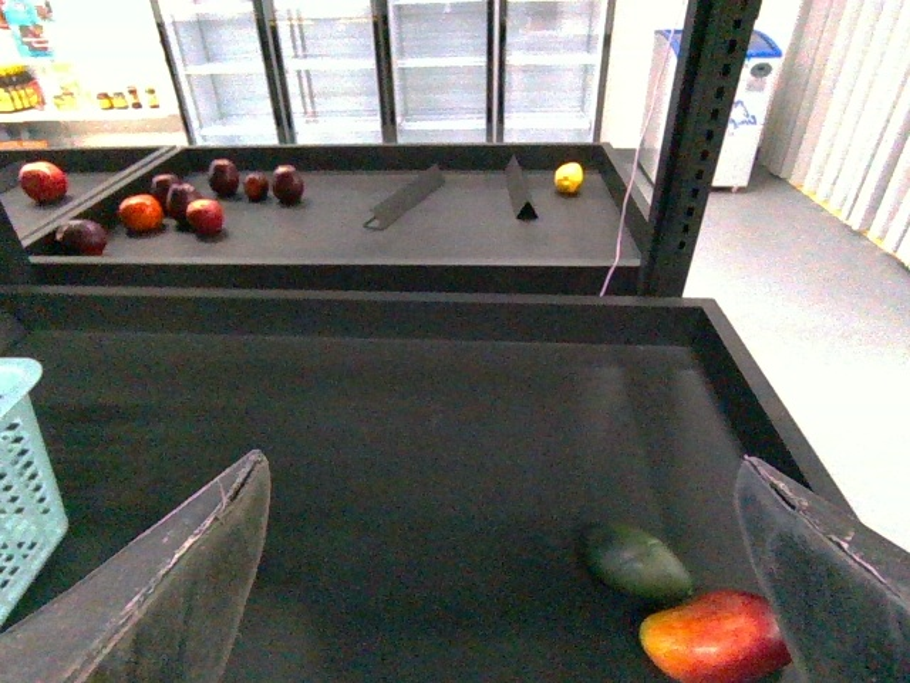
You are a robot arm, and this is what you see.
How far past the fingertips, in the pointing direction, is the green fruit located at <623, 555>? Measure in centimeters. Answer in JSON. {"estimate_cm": 26.1}
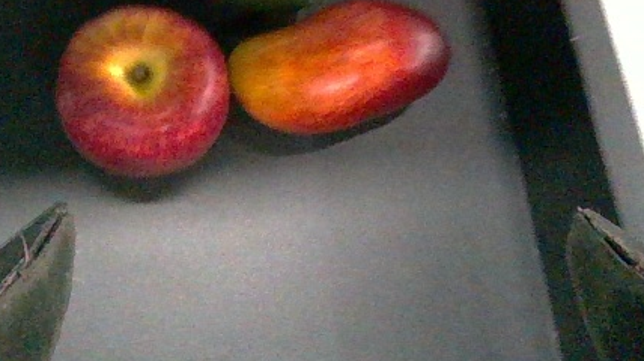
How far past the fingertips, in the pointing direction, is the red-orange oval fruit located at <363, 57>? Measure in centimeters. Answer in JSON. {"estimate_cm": 19.4}
